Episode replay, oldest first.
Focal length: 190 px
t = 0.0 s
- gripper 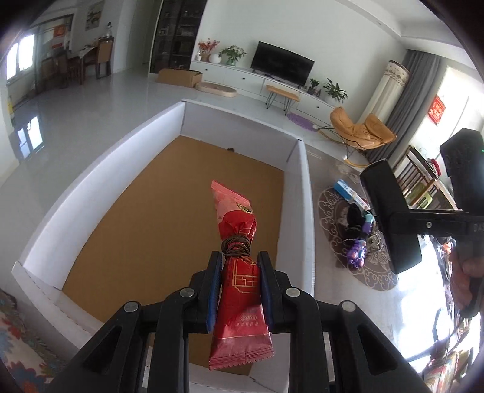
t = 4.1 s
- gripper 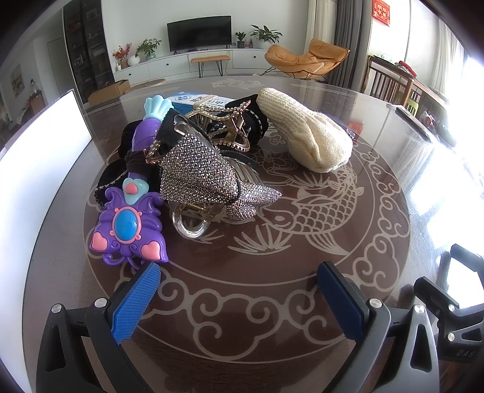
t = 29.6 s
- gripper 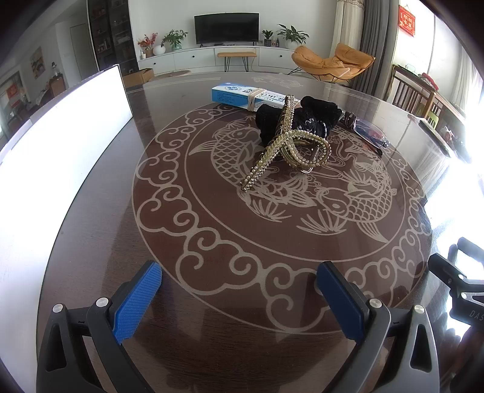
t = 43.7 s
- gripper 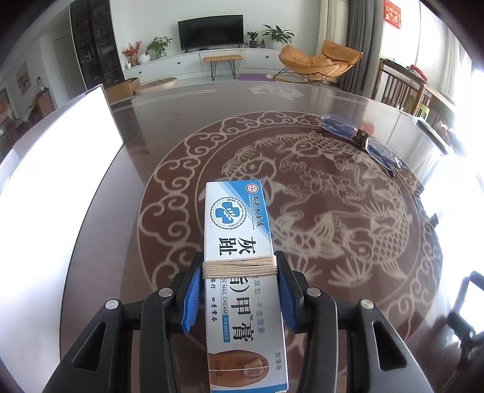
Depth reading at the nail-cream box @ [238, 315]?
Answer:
84 mm
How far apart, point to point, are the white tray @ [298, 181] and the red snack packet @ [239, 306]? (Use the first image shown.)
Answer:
265 mm
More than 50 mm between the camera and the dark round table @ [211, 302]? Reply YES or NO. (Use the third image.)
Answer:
YES
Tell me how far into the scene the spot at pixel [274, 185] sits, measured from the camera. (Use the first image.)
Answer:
412 mm
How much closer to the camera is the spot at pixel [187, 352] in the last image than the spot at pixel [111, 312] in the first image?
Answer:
87 mm
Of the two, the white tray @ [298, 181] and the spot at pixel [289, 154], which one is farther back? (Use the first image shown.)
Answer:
the spot at pixel [289, 154]
